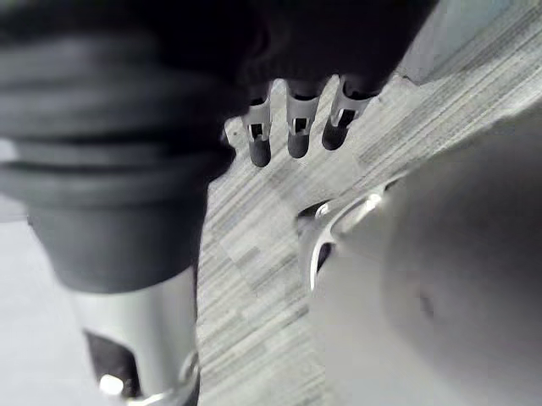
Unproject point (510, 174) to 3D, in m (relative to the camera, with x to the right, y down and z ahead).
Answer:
(0.109, -0.017, 0.112)

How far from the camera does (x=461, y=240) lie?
94 millimetres

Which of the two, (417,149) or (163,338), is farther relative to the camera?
(417,149)

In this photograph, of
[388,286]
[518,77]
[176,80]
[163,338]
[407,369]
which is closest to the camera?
[176,80]

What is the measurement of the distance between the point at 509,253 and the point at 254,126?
0.407 ft

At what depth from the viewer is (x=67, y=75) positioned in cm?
4.3

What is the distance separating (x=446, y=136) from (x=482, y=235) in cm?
54.7

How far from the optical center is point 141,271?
6.2cm

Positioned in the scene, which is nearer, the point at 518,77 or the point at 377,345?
the point at 377,345

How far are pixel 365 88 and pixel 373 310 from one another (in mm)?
101

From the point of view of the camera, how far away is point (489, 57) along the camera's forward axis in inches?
18.98

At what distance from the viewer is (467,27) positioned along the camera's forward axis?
452mm

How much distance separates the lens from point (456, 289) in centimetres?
8.8

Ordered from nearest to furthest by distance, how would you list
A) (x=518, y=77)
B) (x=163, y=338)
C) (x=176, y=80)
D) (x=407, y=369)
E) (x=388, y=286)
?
(x=176, y=80), (x=163, y=338), (x=407, y=369), (x=388, y=286), (x=518, y=77)

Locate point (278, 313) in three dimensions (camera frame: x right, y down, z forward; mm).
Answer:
(37, 268, 681)

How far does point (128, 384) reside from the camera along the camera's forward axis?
0.070m

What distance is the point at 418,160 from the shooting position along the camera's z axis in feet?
1.768

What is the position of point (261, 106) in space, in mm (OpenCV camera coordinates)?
(-1, -55, 131)

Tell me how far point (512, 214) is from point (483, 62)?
0.600m

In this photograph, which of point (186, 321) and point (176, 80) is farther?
point (186, 321)

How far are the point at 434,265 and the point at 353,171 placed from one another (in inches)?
20.28

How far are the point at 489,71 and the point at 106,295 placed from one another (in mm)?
698

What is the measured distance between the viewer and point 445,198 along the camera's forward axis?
0.390ft
